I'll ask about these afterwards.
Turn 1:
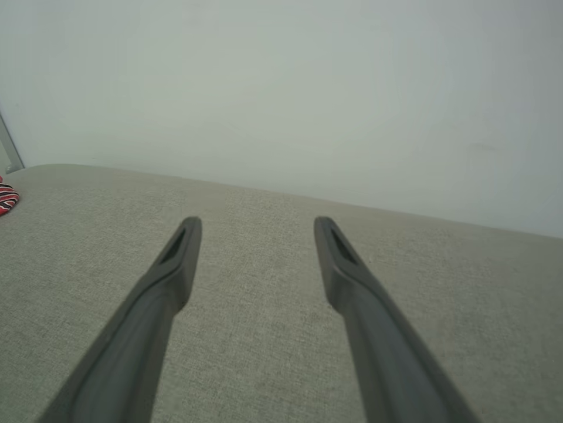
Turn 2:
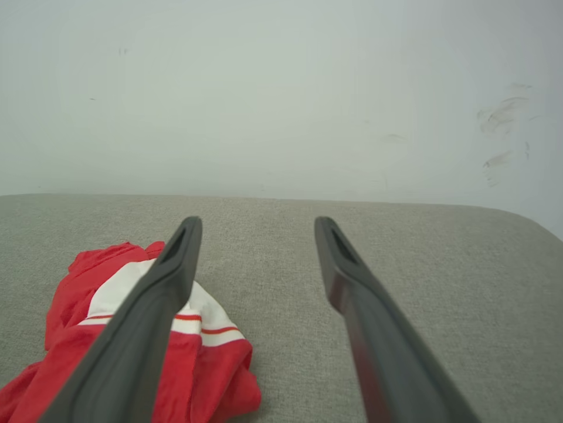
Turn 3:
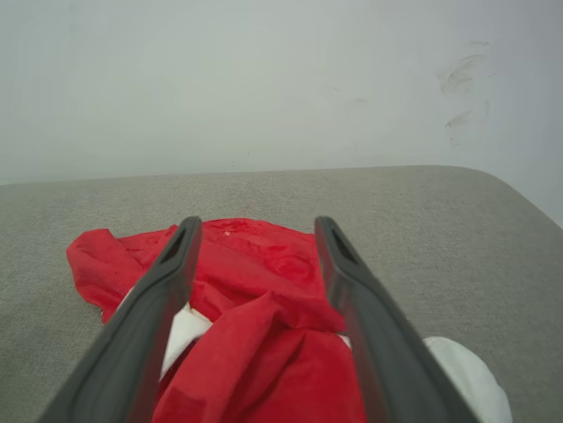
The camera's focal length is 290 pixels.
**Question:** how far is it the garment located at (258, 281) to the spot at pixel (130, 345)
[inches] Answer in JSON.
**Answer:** {"value_in": 6.7}

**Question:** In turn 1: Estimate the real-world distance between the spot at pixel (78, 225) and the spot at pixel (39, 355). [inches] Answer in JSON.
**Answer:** {"value_in": 7.4}

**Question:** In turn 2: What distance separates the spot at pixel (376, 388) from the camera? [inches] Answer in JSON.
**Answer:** {"value_in": 2.5}

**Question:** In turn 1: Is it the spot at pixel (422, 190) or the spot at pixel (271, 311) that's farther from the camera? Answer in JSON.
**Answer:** {"value": "spot at pixel (422, 190)"}

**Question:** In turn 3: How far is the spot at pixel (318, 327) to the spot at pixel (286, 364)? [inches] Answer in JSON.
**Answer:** {"value_in": 1.3}

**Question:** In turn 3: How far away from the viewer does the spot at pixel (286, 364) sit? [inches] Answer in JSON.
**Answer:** {"value_in": 7.6}

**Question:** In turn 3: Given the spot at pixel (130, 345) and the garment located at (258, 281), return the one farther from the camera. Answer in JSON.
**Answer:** {"value": "garment located at (258, 281)"}

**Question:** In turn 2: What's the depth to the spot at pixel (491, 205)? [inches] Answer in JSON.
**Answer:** {"value_in": 25.2}

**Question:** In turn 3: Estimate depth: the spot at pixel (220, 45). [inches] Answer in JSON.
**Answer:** {"value_in": 20.6}

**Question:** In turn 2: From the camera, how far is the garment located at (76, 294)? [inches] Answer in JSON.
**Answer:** {"value_in": 9.6}

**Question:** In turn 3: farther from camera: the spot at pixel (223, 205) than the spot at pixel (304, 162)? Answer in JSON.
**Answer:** {"value": false}

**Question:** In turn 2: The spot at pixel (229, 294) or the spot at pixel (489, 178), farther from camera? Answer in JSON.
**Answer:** {"value": "spot at pixel (489, 178)"}

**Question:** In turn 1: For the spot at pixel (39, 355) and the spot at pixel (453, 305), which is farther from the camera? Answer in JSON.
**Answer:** {"value": "spot at pixel (453, 305)"}

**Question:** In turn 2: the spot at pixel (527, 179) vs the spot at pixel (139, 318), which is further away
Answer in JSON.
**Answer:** {"value": "spot at pixel (527, 179)"}

